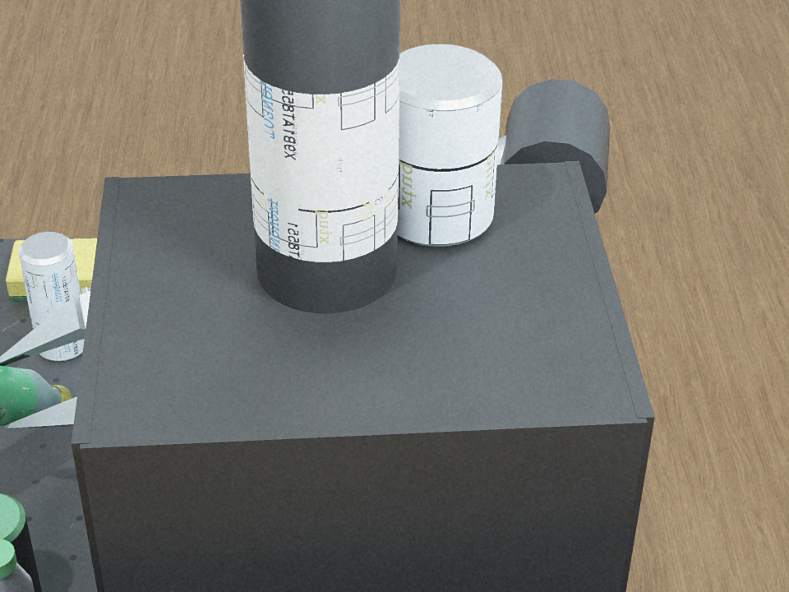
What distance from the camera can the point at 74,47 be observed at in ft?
12.446

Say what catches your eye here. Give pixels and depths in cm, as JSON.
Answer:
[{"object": "bottle", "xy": [26, 394], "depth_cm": 135.1}]

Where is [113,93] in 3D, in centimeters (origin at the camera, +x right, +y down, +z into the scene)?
(-67.3, -48.6, 362.9)

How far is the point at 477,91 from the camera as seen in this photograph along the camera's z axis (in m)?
0.907

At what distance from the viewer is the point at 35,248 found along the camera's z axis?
58.79 inches

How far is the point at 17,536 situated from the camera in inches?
48.34

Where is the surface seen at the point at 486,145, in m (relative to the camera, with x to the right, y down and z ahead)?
(0.057, -0.092, 0.930)

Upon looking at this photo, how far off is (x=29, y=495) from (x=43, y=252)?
9.42 inches

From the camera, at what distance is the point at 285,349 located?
2.924ft

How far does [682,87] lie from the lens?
12.056ft

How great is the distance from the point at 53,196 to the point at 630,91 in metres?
1.389

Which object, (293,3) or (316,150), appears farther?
(316,150)

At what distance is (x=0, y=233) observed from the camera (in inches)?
125.96

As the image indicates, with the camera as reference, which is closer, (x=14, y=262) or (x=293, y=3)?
(x=293, y=3)

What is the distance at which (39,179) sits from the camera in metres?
3.351

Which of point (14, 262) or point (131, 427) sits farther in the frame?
point (14, 262)

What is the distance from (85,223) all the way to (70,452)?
1.824 meters

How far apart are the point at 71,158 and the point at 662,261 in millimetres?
1334
